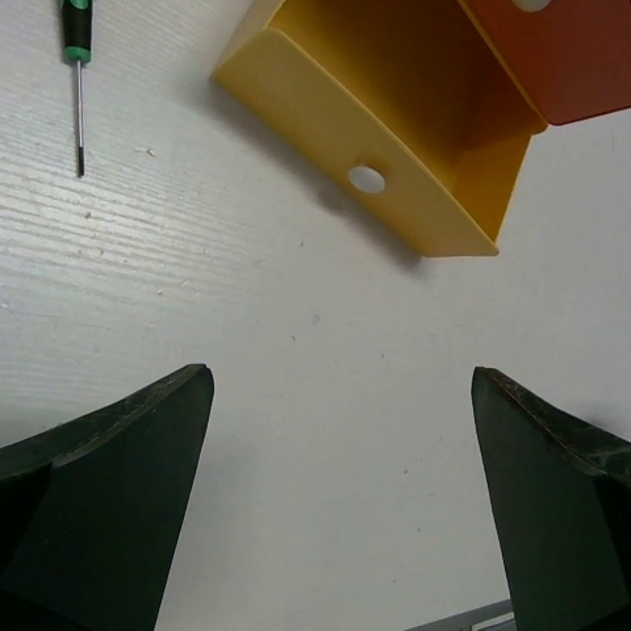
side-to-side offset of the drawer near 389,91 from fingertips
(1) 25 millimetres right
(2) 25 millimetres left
1
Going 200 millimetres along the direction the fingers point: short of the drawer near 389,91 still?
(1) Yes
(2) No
1
